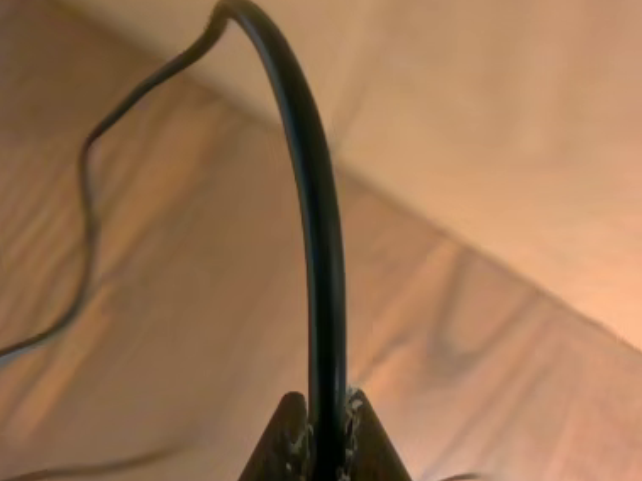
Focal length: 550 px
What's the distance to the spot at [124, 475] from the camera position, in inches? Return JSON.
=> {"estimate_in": 13.4}
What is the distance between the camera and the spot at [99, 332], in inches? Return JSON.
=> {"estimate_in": 14.1}
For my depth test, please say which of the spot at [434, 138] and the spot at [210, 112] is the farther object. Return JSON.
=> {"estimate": "spot at [210, 112]"}
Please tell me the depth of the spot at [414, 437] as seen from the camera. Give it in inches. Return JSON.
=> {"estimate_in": 14.5}
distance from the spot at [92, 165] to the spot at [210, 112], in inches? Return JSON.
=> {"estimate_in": 3.6}
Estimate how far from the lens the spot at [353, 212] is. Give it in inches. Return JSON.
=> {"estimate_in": 15.8}
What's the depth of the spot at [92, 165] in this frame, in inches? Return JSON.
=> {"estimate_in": 15.1}
